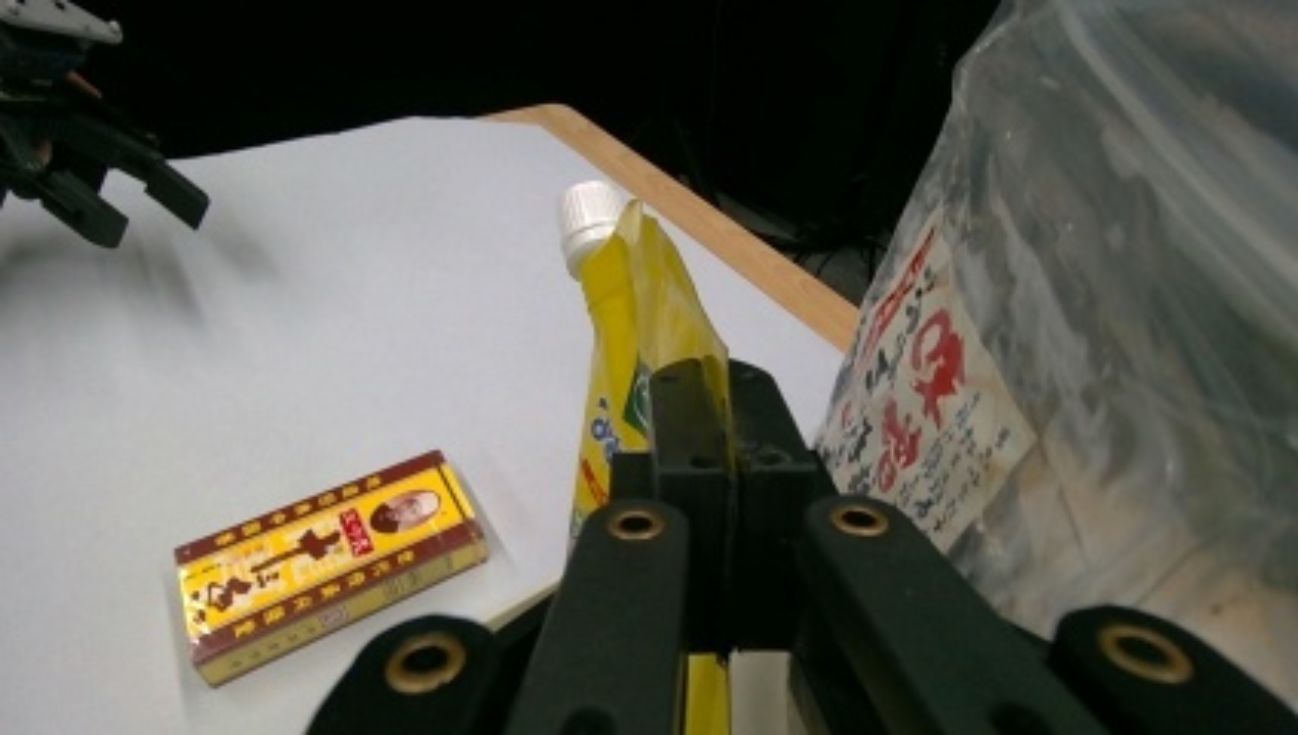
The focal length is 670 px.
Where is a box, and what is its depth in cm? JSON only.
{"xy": [316, 561], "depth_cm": 29.1}
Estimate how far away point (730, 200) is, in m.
1.909
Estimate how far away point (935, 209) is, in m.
0.201
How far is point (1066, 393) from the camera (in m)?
0.119
